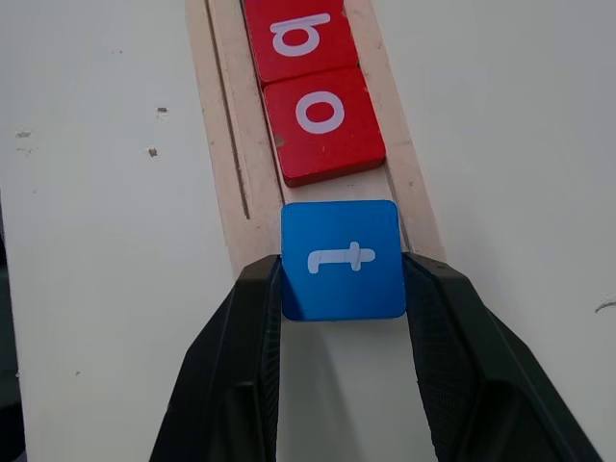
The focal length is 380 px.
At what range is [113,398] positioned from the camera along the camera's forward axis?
0.114 metres

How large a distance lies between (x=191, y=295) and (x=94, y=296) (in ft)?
0.101

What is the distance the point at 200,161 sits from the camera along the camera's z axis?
12.7cm

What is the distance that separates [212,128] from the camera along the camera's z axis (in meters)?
0.124

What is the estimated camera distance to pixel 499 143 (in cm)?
12.7

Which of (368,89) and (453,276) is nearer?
(453,276)

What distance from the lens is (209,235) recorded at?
123 millimetres

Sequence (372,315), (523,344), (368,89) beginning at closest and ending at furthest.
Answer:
(523,344)
(372,315)
(368,89)

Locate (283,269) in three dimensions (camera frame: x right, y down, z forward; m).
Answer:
(-0.005, 0.010, 0.096)

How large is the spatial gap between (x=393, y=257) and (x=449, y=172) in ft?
0.156

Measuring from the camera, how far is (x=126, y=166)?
12.7cm

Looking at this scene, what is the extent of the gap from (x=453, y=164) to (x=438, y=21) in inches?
2.09

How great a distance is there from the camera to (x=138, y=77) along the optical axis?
0.132 m

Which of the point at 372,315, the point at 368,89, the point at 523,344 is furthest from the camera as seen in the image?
the point at 368,89

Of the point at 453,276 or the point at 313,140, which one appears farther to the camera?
the point at 313,140

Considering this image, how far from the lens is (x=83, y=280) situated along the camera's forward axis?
0.120 m

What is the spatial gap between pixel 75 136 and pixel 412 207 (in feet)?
0.379

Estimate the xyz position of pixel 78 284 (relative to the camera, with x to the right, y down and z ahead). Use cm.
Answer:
(-7.2, 1.7, 12.0)

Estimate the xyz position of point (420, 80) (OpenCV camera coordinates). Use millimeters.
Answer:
(41, -52, 131)

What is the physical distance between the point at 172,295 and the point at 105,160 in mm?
52

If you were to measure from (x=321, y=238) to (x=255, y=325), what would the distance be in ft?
0.115

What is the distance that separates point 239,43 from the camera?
12.7 cm
